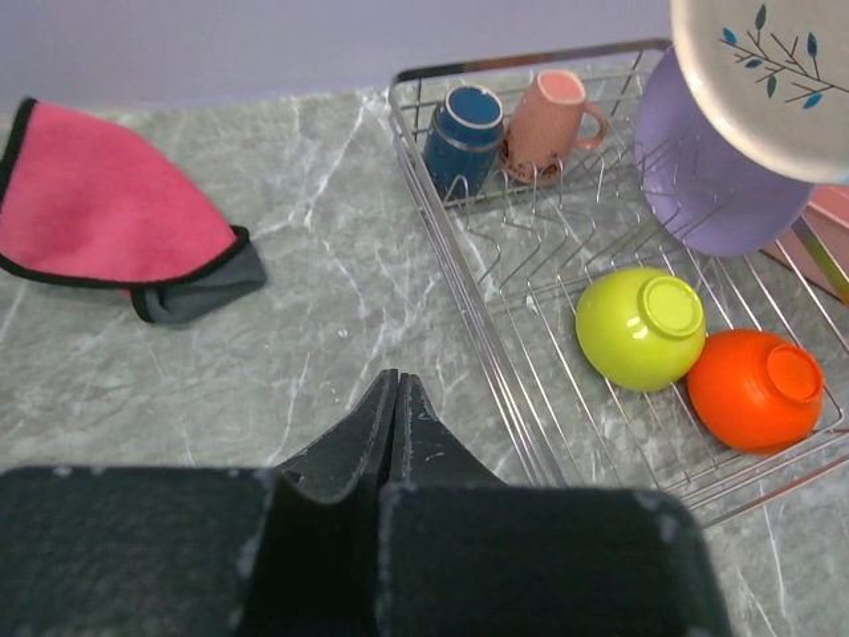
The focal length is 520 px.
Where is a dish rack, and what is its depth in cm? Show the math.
Position in the image: (520, 248)
Edges: (547, 53), (735, 514)
Span in the image = √((735 - 547)² + (514 - 53)²) = 498 px
Actual span ≈ 44.4 cm
Depth = focal length × actual span / span in the image = 520 × 44.4 / 498 = 46.4 cm
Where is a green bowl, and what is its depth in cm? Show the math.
Position in the image: (638, 317)
Edges: (576, 329), (705, 329)
Span in the image = 705 - 576 = 129 px
Actual span ≈ 10.0 cm
Depth = focal length × actual span / span in the image = 520 × 10.0 / 129 = 40.3 cm
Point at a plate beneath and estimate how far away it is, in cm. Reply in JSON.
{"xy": [764, 65], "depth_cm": 32.4}
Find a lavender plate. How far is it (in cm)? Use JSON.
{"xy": [718, 199], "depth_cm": 44.7}
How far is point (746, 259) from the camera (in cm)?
55.6
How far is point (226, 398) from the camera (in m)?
0.410
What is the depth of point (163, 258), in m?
0.417
